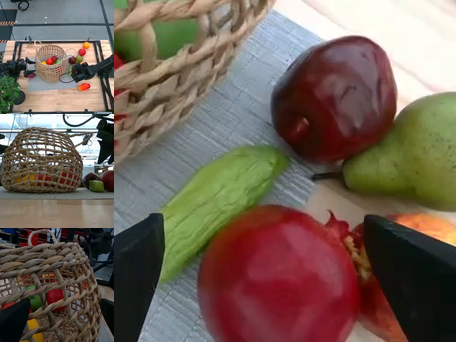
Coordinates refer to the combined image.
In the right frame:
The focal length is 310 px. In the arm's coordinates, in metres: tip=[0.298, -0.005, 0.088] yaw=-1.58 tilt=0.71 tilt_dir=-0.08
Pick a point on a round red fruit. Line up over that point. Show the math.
Round red fruit: pixel (280, 279)
Spot straight below the gripper: (257, 241)
Gap right in the image ≈ 0.009 m
Gap up in the image ≈ -0.018 m
Image right, in the arm's axes = (cos(yaw), sin(yaw)) = (cos(-1.58), sin(-1.58)) = (-0.009, -1.000)
Image up, in the arm's axes = (-sin(yaw), cos(yaw)) = (1.000, -0.009)
Move = gap right * image right + gap up * image up = 0.009 * (-0.009, -1.000) + (-0.018) * (1.000, -0.009) = (-0.018, -0.009) m
New position = tip + move = (0.298, -0.005) + (-0.018, -0.009) = (0.280, -0.014) m
Length of the move = sqrt((-0.018)^2 + (-0.009)^2) = 0.02012 m
Lined up to begin with (within 0.02 m)? 0.02012 >= 0.02, so no
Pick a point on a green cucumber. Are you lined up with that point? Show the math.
Green cucumber: pixel (215, 201)
Spot straight below the gripper: (257, 241)
Gap right in the image ≈ -0.021 m
Gap up in the image ≈ 0.026 m
Image right, in the arm's axes = (cos(yaw), sin(yaw)) = (cos(-1.58), sin(-1.58)) = (-0.009, -1.000)
Image up, in the arm's axes = (-sin(yaw), cos(yaw)) = (1.000, -0.009)
Move = gap right * image right + gap up * image up = -0.021 * (-0.009, -1.000) + 0.026 * (1.000, -0.009) = (0.026, 0.021) m
New position = tip + move = (0.298, -0.005) + (0.026, 0.021) = (0.324, 0.016) m
Length of the move = sqrt(0.026^2 + 0.021^2) = 0.033 m
Lined up (within 0.02 m)? 0.033 >= 0.02, so no
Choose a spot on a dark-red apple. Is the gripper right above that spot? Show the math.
Dark-red apple: pixel (336, 95)
Spot straight below the gripper: (257, 241)
Gap right in the image ≈ 0.046 m
Gap up in the image ≈ 0.082 m
Image right, in the arm's axes = (cos(yaw), sin(yaw)) = (cos(-1.58), sin(-1.58)) = (-0.009, -1.000)
Image up, in the arm's axes = (-sin(yaw), cos(yaw)) = (1.000, -0.009)
Move = gap right * image right + gap up * image up = 0.046 * (-0.009, -1.000) + 0.082 * (1.000, -0.009) = (0.082, -0.047) m
New position = tip + move = (0.298, -0.005) + (0.082, -0.047) = (0.380, -0.052) m
Length of the move = sqrt(0.082^2 + (-0.047)^2) = 0.095 m
Lined up (within 0.02 m)? 0.095 >= 0.02, so no
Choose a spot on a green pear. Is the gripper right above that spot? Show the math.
Green pear: pixel (432, 153)
Spot straight below the gripper: (257, 241)
Gap right in the image ≈ 0.102 m
Gap up in the image ≈ 0.051 m
Image right, in the arm's axes = (cos(yaw), sin(yaw)) = (cos(-1.58), sin(-1.58)) = (-0.009, -1.000)
Image up, in the arm's axes = (-sin(yaw), cos(yaw)) = (1.000, -0.009)
Move = gap right * image right + gap up * image up = 0.102 * (-0.009, -1.000) + 0.051 * (1.000, -0.009) = (0.050, -0.102) m
New position = tip + move = (0.298, -0.005) + (0.050, -0.102) = (0.348, -0.107) m
Length of the move = sqrt(0.050^2 + (-0.102)^2) = 0.114 m
Lined up (within 0.02 m)? 0.114 >= 0.02, so no
